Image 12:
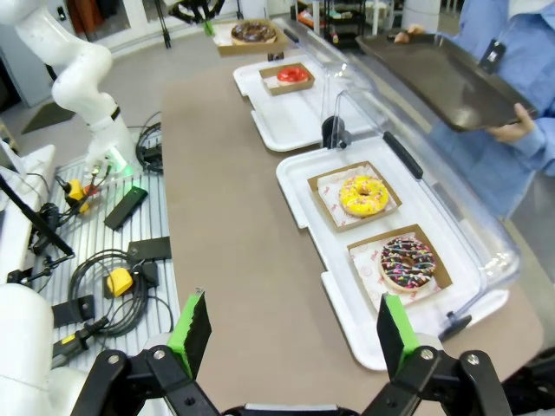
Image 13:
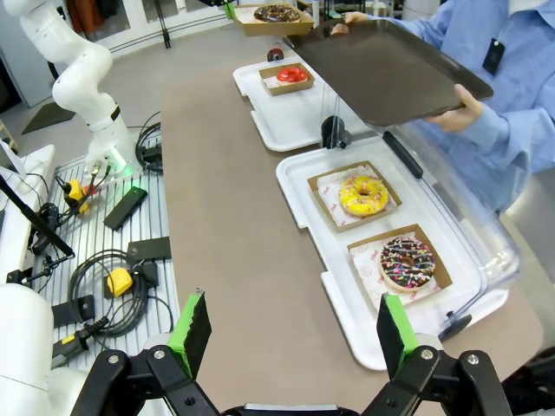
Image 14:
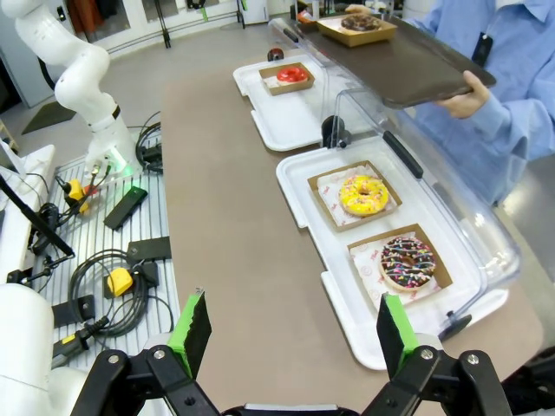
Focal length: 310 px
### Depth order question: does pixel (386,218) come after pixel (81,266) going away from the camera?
No.

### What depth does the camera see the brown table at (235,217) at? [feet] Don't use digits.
Two feet.

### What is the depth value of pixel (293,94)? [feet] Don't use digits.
Three feet.

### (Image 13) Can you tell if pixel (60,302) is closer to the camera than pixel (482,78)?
No.

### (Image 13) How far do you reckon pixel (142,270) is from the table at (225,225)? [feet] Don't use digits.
One foot.

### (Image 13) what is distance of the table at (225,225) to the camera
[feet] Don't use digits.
Two feet.

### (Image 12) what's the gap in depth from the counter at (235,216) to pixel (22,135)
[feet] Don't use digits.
Seven feet.

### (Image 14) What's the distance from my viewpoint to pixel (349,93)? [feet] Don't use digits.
Two feet.

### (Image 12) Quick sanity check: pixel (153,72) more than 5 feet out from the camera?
Yes.

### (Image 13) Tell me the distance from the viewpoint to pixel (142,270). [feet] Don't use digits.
Two feet.

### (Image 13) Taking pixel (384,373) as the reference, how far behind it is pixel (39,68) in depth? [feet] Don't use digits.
Eight feet.

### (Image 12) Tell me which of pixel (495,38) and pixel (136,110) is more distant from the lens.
Pixel (136,110).

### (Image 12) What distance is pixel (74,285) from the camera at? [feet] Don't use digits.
Two feet.

